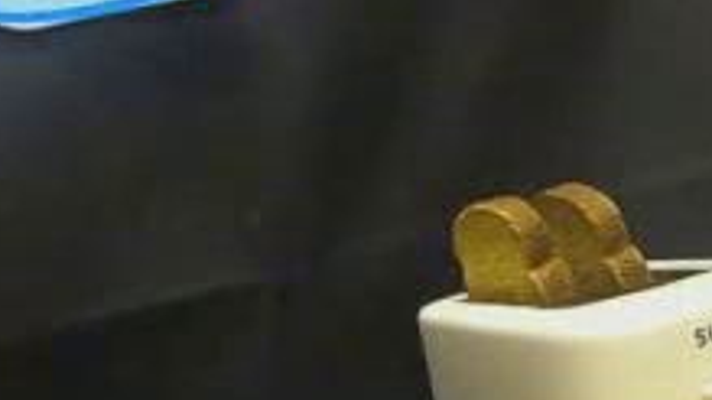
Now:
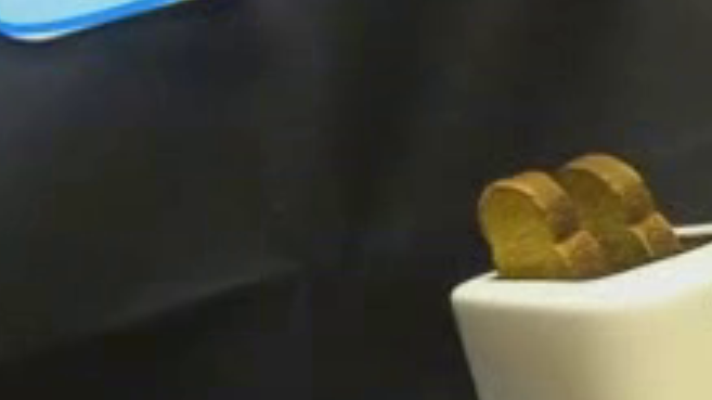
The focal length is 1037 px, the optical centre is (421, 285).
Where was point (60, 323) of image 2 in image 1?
[22, 317]
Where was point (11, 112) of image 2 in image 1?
out of view
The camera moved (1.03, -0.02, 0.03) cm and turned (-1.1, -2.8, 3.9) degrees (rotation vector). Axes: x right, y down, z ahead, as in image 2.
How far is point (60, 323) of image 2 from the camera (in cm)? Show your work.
Same point in image 1: (22, 317)
Lens distortion: too large to triangulate
Depth ≈ 57.7 cm
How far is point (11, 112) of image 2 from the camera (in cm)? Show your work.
Same point in image 1: out of view, so can't triangulate
Depth ≈ 56.7 cm
